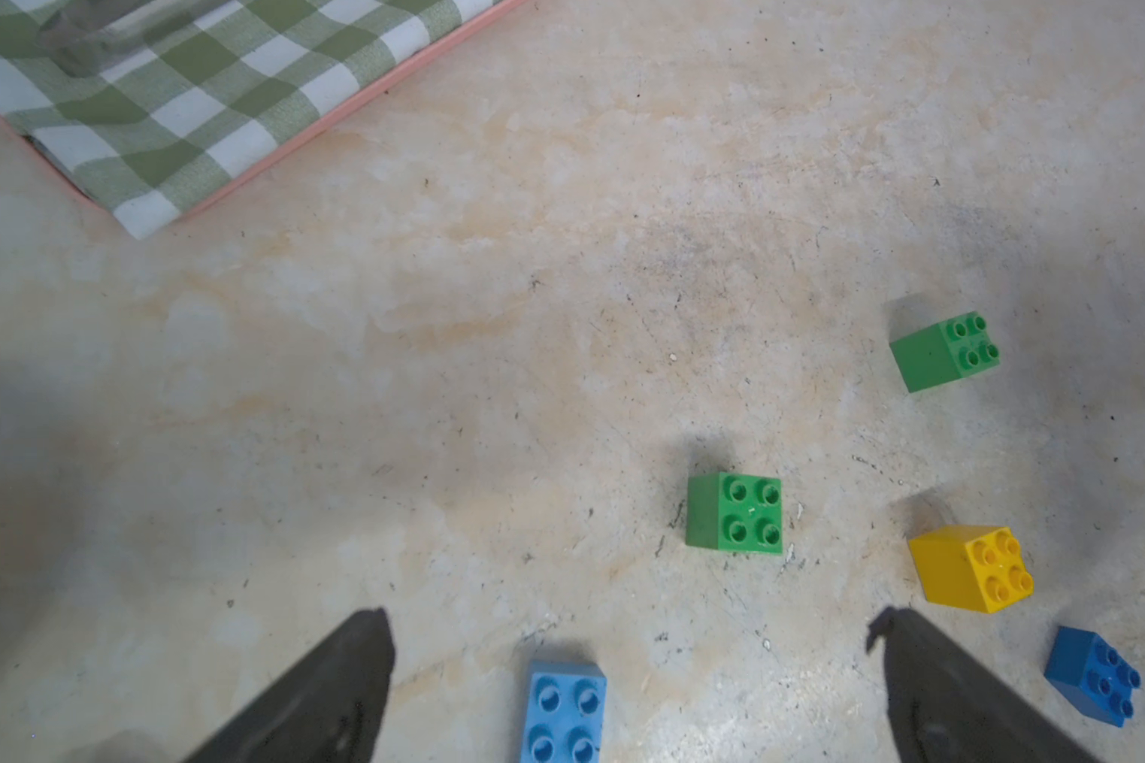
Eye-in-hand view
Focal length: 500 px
Please, the length of the green lego brick at (734,504)? A rough figure will do. Answer: 4 cm.
In terms of distance to the camera, which is greater: the green lego brick at (734,504) or the dark blue brick at (1091,673)? Answer: The dark blue brick.
